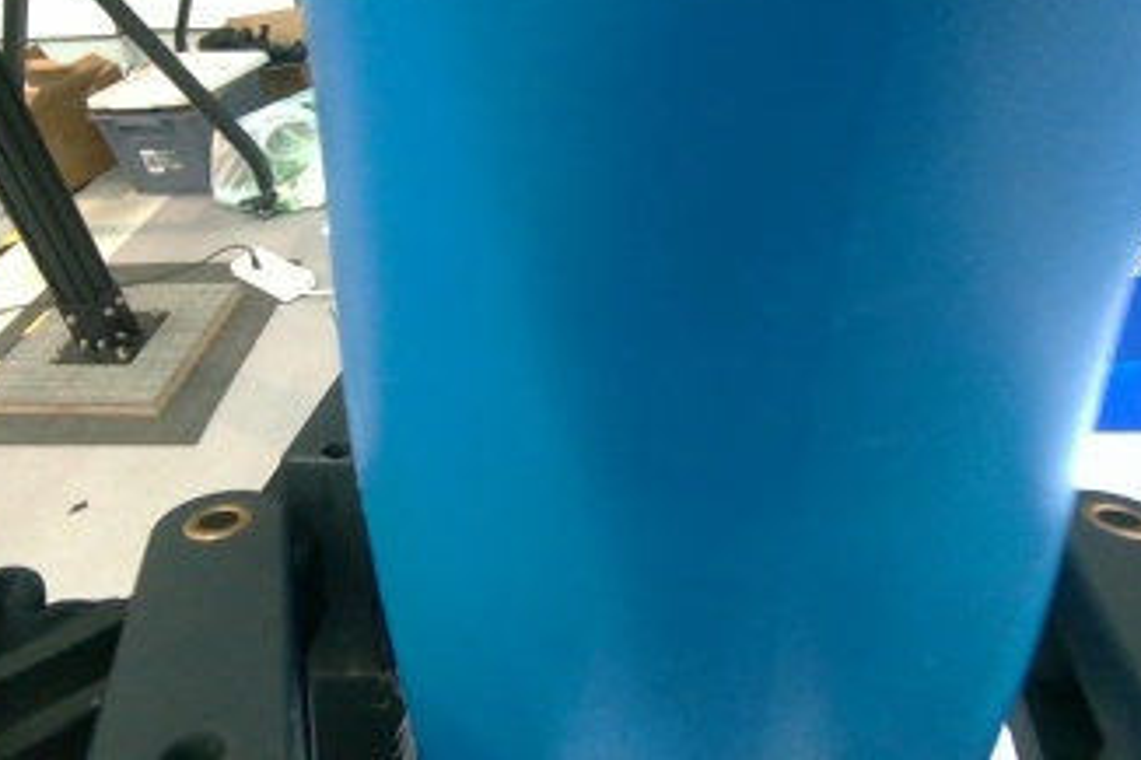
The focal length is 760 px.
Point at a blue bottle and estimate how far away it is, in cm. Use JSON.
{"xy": [747, 155], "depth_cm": 4.0}
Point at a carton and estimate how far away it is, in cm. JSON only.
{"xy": [61, 82], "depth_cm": 234.7}
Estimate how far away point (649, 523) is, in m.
0.051
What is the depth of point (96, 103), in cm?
221.6
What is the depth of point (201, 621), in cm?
6.2
